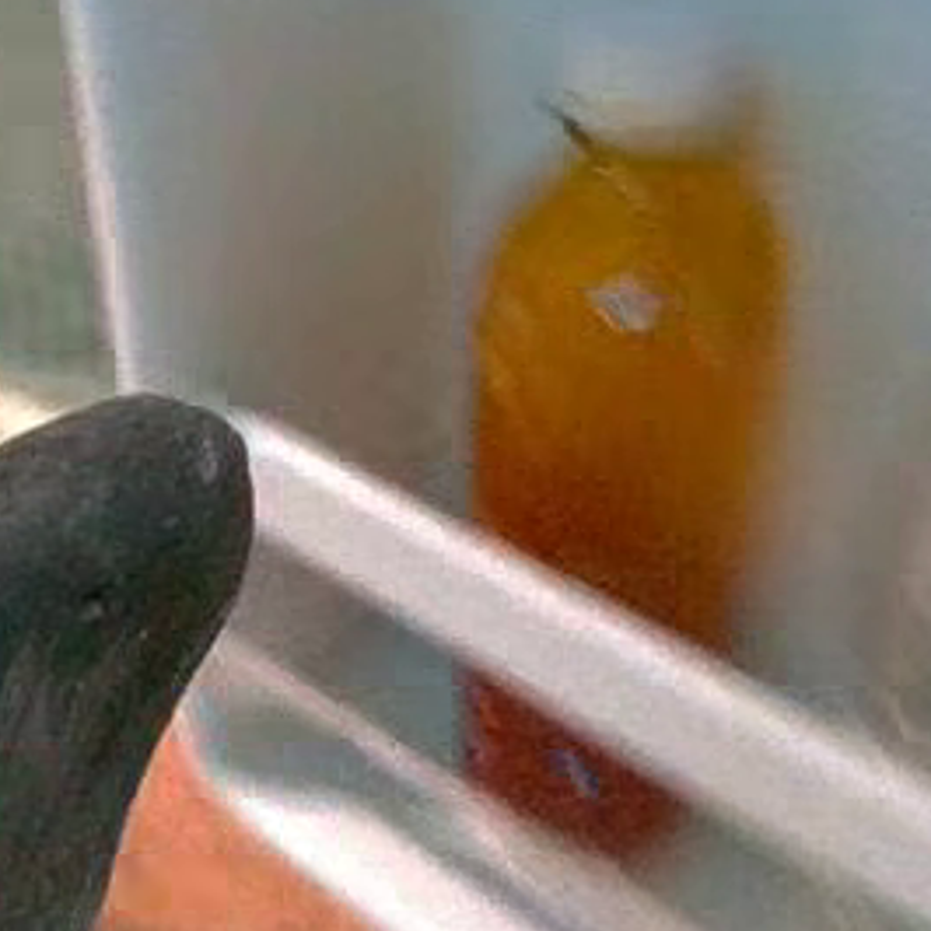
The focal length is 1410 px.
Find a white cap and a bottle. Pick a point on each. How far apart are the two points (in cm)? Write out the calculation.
White cap: at (645, 82), depth ≈ 23.0 cm
Bottle: at (628, 316), depth ≈ 24.7 cm
Offset in the image plane ≈ 3.7 cm
Depth offset = 24.7 − 23.0 = 1.7 cm
Distance = √(offset in the image plane² + depth offset²) = √(3.7² + 1.7²) = 4.1 cm
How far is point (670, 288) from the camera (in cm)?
24.4
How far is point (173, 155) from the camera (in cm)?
25.6
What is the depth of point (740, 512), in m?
0.271
